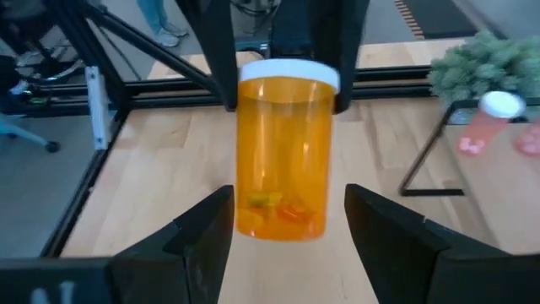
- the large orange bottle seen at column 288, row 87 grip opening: 4 cm.
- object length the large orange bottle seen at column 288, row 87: 7 cm.
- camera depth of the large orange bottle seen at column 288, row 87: 10 cm.
